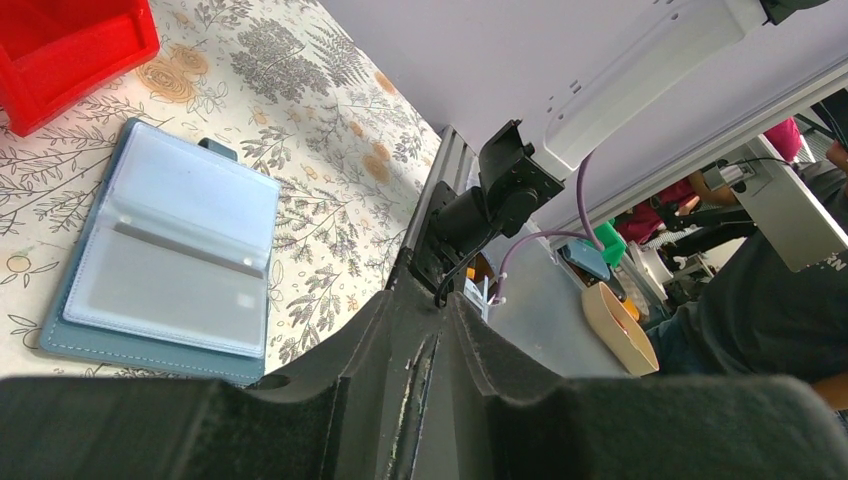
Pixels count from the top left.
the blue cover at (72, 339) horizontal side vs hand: left
